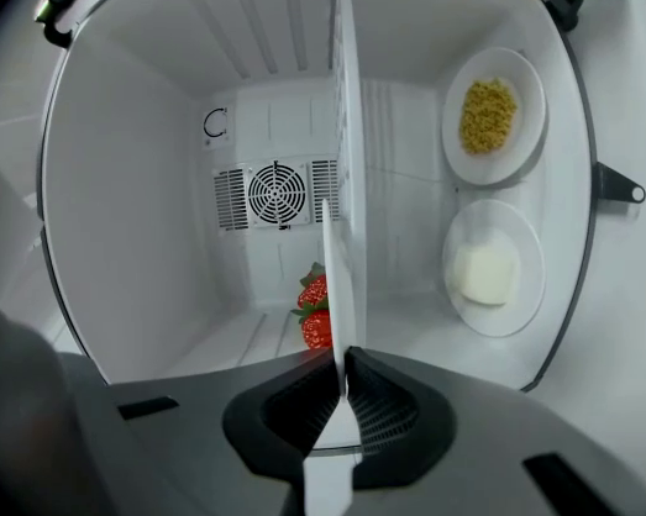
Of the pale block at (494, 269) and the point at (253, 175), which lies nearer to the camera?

The pale block at (494, 269).

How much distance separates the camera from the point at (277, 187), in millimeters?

250 mm.

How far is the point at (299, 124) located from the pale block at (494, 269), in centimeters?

30 cm.

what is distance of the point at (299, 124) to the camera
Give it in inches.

9 in.

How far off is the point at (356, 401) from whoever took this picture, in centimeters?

9 cm.

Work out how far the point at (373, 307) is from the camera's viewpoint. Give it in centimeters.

27 cm.

